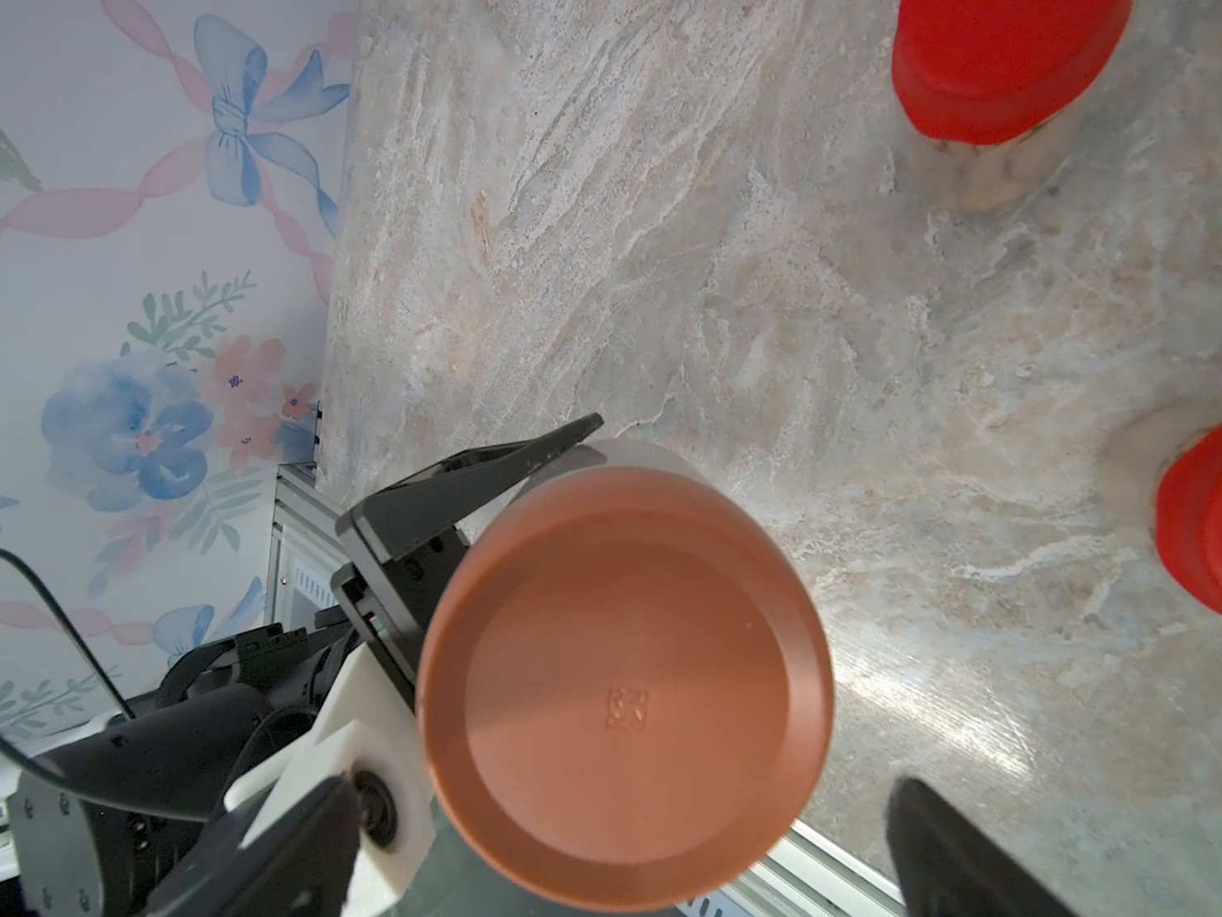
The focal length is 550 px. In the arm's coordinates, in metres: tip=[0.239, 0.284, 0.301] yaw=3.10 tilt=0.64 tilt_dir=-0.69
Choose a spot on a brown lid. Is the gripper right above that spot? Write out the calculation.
Brown lid: at (625, 690)
Where the gripper would land: (656, 780)
Offset right in the image ≈ -0.006 m
Offset up in the image ≈ 0.016 m
Image right, in the arm's axes = (cos(yaw), sin(yaw)) = (cos(3.10), sin(3.10)) = (-0.999, 0.042)
Image up, in the arm's axes = (-sin(yaw), cos(yaw)) = (-0.042, -0.999)
Move = offset right × image right + offset up × image up = -0.006 × (-0.999, 0.042) + 0.016 × (-0.042, -0.999) = (0.005, -0.016) m
New position = tip + move = (0.239, 0.284) + (0.005, -0.016) = (0.244, 0.268) m
Length of the move = √(0.005² + (-0.016)²) = 0.017 m
Lined up (within 0.02 m)? 0.017 < 0.02, so yes
